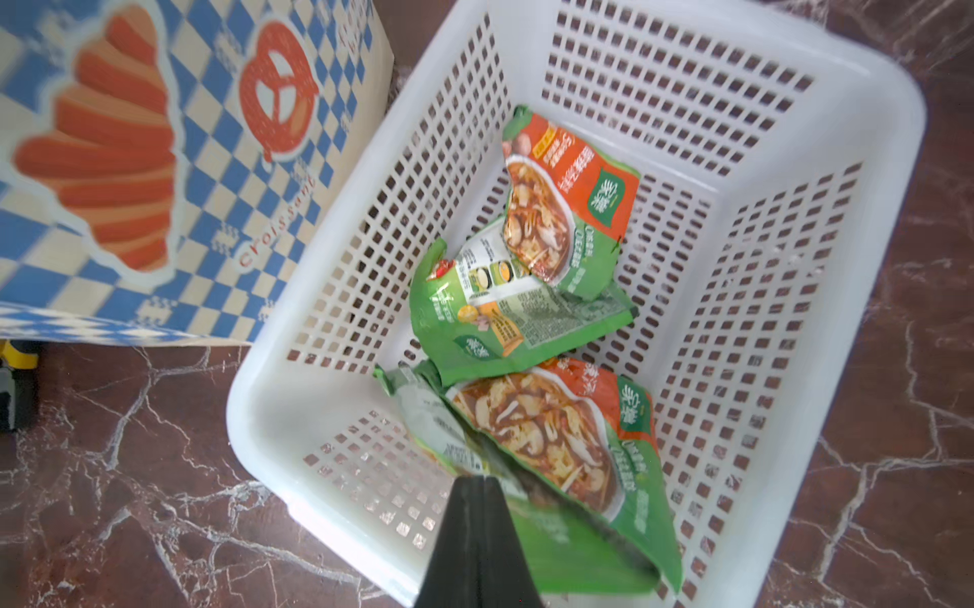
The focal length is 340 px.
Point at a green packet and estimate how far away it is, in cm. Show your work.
Pixel: (492, 321)
Opposite edges: (489, 223), (539, 362)
Size in the image = sqrt((539 - 489)^2 + (362 - 223)^2) = 148 px
Real size: about 11.0 cm
Distance from the camera = focal length * real size / size in the image = 340 * 11.0 / 148 = 25.3 cm
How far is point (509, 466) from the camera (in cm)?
20.2
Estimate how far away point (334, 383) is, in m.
0.238
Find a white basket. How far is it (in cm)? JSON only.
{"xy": [766, 123], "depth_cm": 23.3}
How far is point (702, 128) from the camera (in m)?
0.254
